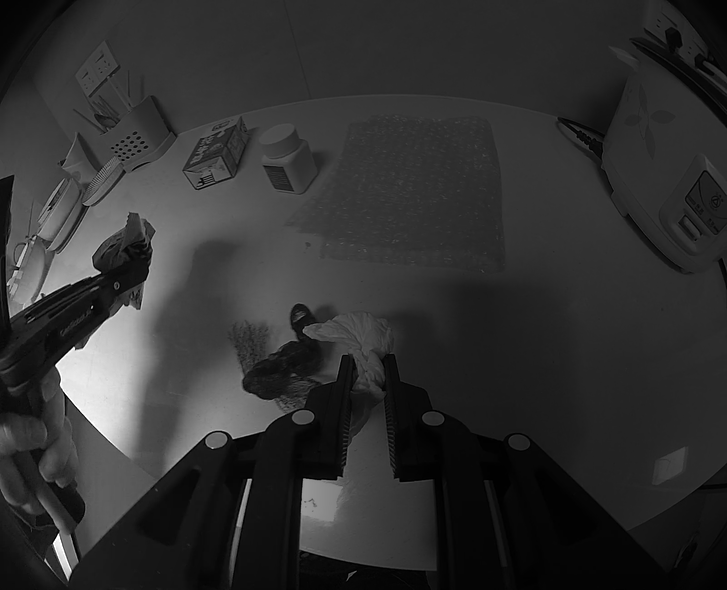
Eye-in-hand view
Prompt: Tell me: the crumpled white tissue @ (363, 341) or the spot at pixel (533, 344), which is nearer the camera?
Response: crumpled white tissue @ (363, 341)

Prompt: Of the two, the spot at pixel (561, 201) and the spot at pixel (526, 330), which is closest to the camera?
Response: spot at pixel (526, 330)

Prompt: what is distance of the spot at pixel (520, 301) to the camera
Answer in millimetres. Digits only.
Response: 197

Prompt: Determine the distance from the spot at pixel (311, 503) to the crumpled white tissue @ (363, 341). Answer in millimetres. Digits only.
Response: 132

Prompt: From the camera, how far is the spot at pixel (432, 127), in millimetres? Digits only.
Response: 299

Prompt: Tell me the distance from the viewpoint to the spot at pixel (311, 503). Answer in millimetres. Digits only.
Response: 152

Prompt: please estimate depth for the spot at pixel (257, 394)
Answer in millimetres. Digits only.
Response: 179

